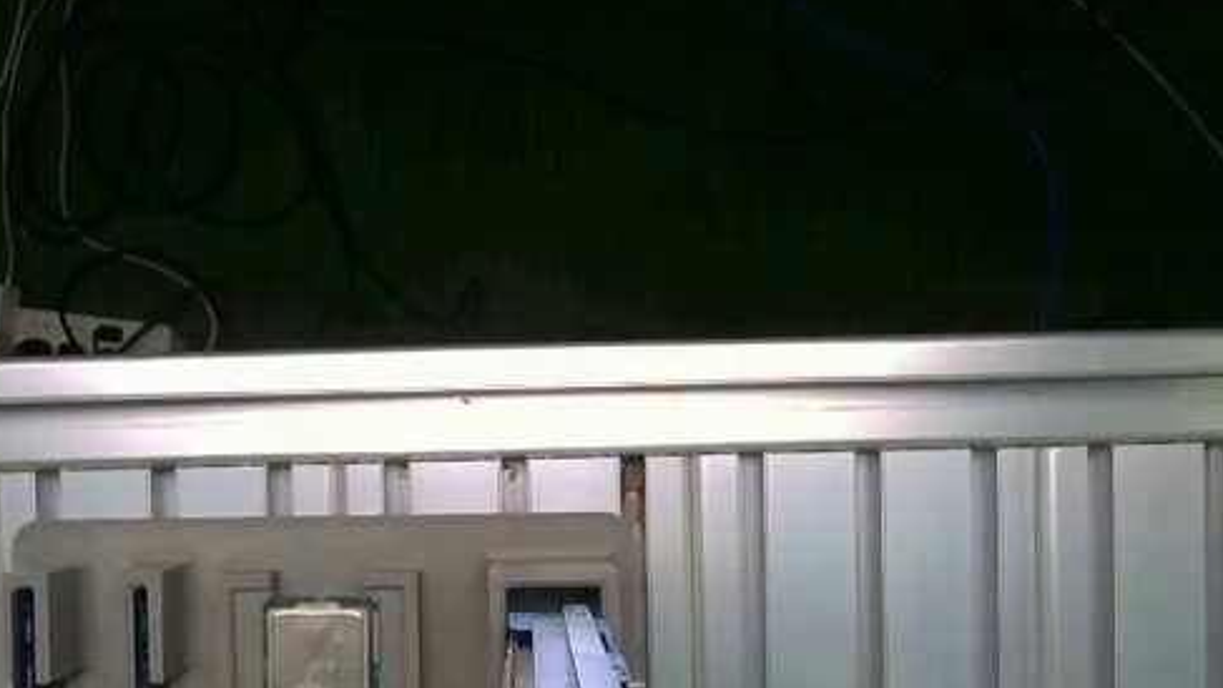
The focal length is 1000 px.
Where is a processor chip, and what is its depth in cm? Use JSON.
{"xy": [320, 639], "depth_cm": 31.6}
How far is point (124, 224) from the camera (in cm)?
117.6
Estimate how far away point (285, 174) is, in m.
1.172
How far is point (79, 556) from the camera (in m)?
0.329
